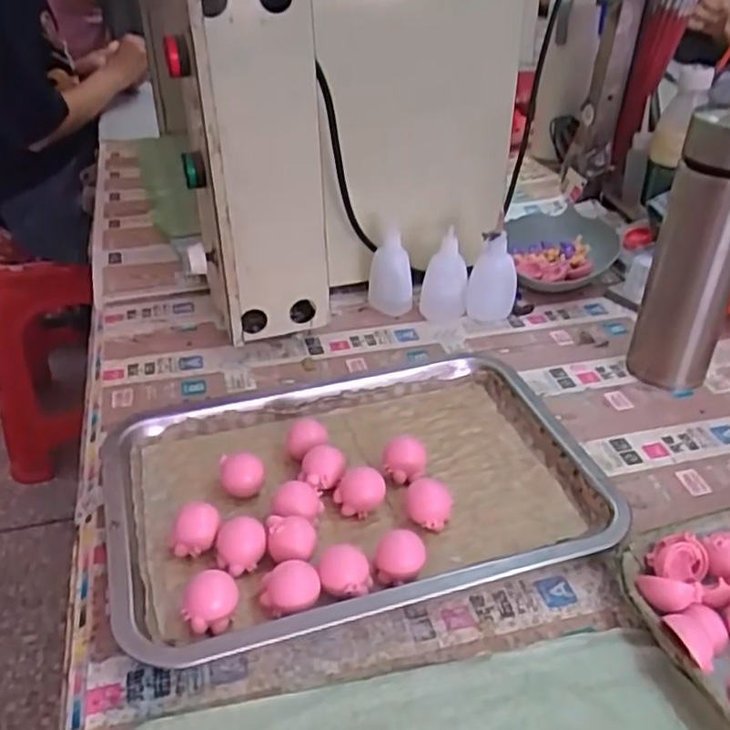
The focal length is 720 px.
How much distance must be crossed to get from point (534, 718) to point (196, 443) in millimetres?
291

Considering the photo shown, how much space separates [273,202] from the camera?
52.3cm

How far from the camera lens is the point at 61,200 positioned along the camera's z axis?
1291mm

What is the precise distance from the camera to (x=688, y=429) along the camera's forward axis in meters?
0.529

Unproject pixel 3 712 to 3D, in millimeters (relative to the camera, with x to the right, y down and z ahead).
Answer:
(-572, 549, 1131)

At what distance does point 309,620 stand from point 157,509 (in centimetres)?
14.5

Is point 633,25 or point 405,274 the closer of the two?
point 405,274

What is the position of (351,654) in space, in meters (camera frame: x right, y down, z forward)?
(-0.007, 0.156, 0.384)

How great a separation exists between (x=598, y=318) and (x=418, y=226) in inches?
7.56

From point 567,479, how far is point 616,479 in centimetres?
3.9

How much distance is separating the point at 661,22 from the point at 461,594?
617 millimetres

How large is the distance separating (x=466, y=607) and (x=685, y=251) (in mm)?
303

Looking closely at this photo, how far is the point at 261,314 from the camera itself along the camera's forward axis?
59.3 cm

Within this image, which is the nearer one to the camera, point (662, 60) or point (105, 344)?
point (105, 344)

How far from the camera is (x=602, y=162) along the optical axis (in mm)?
821

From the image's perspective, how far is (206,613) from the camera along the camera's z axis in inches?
15.05

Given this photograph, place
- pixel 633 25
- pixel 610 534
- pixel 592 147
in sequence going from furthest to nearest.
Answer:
pixel 592 147 → pixel 633 25 → pixel 610 534

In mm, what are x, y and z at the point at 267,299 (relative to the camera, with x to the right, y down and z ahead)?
(-80, -53, 584)

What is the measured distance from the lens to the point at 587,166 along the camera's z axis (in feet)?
2.706

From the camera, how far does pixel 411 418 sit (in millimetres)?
540

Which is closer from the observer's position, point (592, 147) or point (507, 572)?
point (507, 572)

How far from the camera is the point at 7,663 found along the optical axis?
3.974 feet

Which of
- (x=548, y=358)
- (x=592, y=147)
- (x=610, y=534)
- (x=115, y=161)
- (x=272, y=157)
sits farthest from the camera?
(x=115, y=161)
